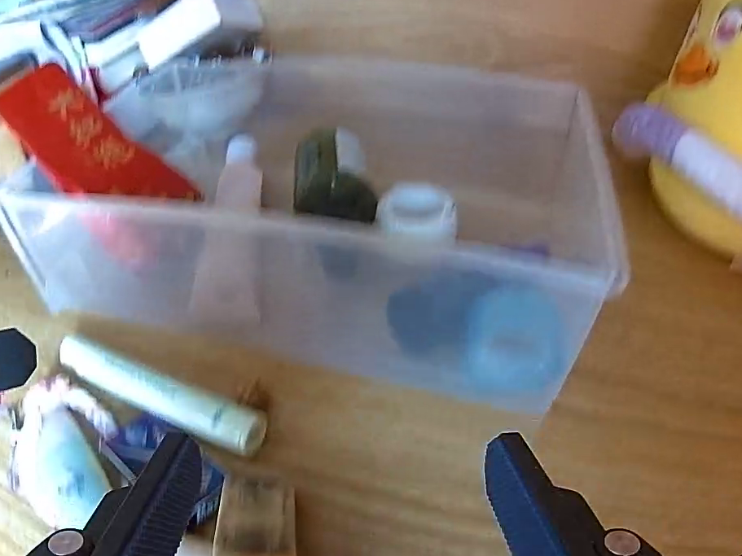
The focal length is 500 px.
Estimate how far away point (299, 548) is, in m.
0.153
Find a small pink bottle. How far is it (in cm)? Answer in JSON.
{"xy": [240, 176], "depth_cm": 28.0}
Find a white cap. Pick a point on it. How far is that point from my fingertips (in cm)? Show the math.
Where the fingertips would meet: at (344, 455), depth ≈ 12.9 cm
White cap: at (419, 212), depth ≈ 23.0 cm
Forward = object depth - fingertip depth = 23.0 - 12.9 = 10.1 cm
Right of the fingertips ≈ 3.6 cm
Down from the fingertips ≈ -8.5 cm
Total distance = sqrt(forward^2 + right^2 + down^2) = sqrt(10.1^2 + 3.6^2 + (-8.5)^2) = 13.7 cm
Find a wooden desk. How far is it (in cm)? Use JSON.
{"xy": [635, 510], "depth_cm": 14.7}
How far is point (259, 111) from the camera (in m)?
0.298
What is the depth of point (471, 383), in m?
0.180
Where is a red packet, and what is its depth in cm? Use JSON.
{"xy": [90, 143], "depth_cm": 22.8}
